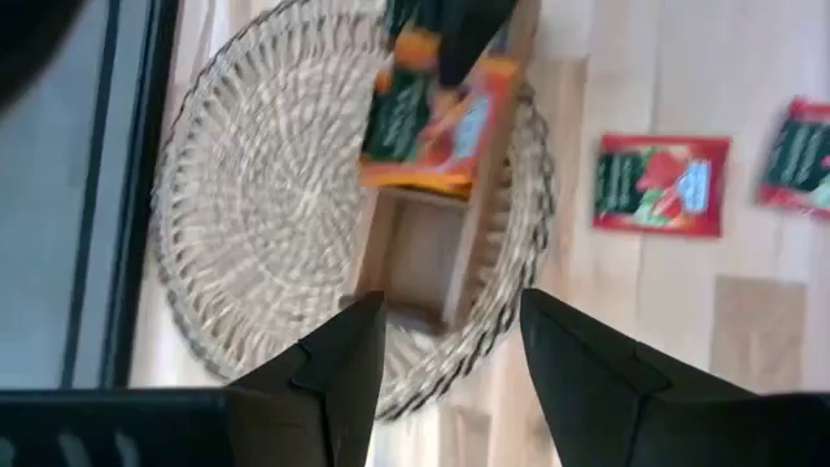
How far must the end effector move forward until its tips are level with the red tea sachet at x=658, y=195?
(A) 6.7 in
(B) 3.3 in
A
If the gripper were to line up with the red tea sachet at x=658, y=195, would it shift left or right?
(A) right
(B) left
A
